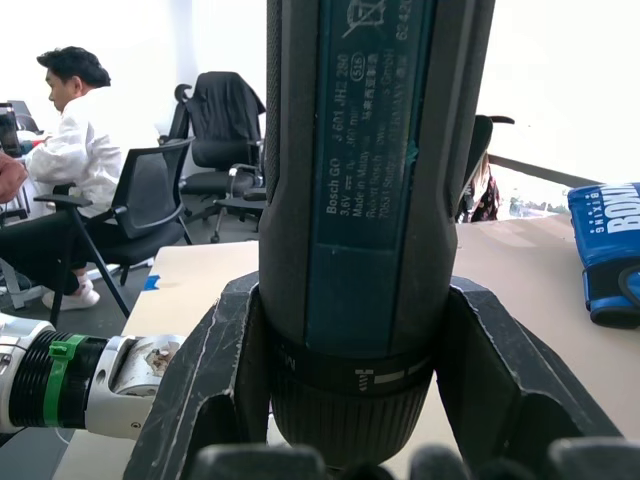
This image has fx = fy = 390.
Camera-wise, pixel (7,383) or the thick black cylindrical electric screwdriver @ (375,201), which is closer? the thick black cylindrical electric screwdriver @ (375,201)
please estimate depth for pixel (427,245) 2.5 inches
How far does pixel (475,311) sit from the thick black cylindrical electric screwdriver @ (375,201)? 1.1 inches
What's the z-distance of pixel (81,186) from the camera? 54.8 inches
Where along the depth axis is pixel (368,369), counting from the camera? 2.8 inches
